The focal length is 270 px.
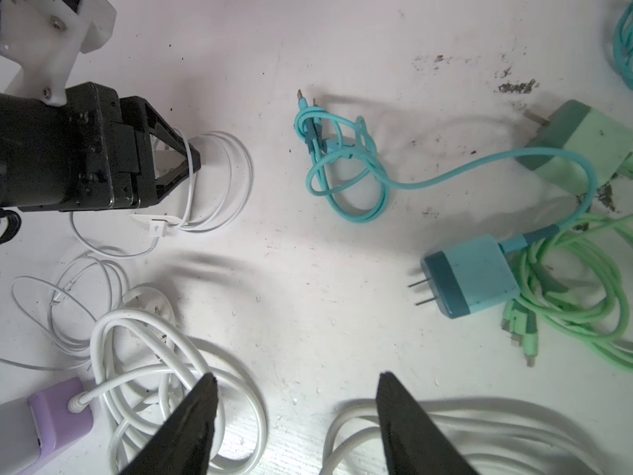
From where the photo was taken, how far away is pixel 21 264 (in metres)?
0.268

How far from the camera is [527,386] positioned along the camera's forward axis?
190 mm

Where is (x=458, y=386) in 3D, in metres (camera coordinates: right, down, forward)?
(0.099, 0.098, 0.196)

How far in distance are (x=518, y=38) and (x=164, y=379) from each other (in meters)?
0.386

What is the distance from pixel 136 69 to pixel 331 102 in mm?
227

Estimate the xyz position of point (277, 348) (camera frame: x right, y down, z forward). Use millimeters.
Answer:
(-32, 85, 217)

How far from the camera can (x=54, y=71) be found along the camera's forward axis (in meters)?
0.141

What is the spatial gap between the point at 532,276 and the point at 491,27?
19.1 cm

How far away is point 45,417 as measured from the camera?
0.207 meters

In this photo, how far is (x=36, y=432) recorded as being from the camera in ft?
0.673

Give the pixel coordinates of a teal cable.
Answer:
[335, 164]

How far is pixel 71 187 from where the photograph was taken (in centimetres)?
14.8

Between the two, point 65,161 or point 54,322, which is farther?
point 54,322

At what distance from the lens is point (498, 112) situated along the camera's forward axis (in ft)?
0.714

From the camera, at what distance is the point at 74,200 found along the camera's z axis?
154mm

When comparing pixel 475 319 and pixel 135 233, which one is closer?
pixel 475 319

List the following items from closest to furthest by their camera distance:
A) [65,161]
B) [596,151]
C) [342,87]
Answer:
[65,161] → [596,151] → [342,87]

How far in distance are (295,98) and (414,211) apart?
14.4 cm

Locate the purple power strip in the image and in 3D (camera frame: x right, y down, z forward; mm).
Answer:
[2,428], at (-240, 137, 189)
